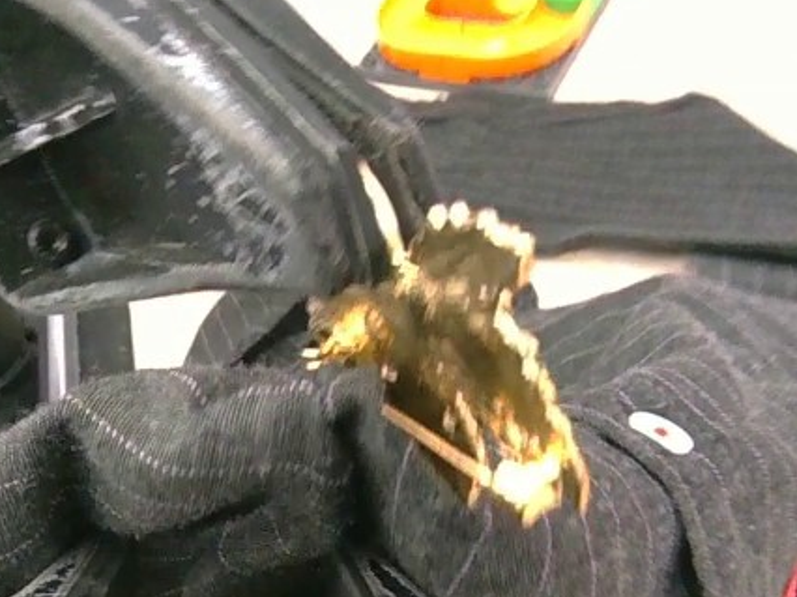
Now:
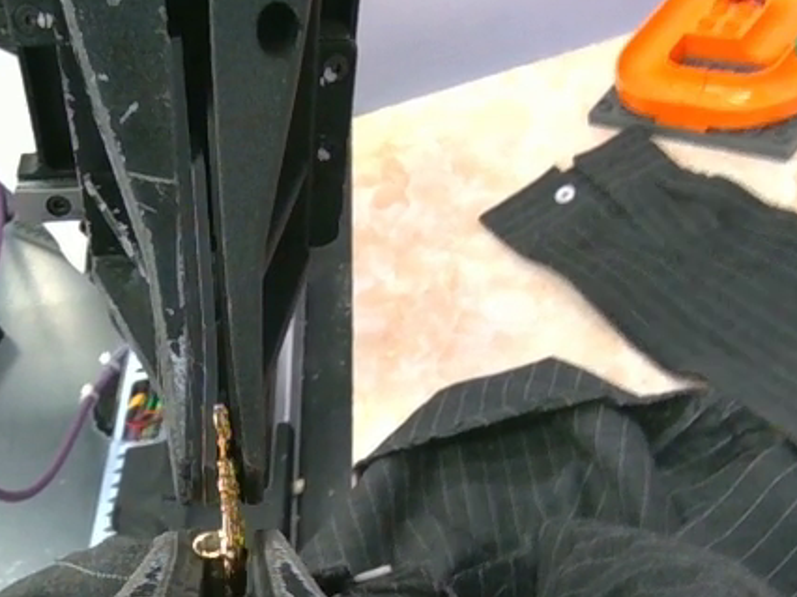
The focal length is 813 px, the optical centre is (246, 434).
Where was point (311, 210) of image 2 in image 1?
moved
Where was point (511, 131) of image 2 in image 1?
hidden
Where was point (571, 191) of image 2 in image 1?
hidden
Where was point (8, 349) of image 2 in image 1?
out of view
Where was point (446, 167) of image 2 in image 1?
hidden
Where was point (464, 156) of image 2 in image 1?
hidden
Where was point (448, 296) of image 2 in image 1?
hidden
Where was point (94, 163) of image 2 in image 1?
moved
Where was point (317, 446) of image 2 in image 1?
hidden
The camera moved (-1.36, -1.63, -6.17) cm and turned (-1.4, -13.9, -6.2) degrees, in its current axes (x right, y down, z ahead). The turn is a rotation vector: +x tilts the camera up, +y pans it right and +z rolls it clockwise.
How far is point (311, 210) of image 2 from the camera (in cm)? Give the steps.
In image 1: it moved, so can't triangulate
Depth by eye ≈ 19.1 cm
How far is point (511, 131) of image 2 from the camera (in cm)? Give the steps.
In image 1: hidden, so can't triangulate
Depth by eye ≈ 57.6 cm
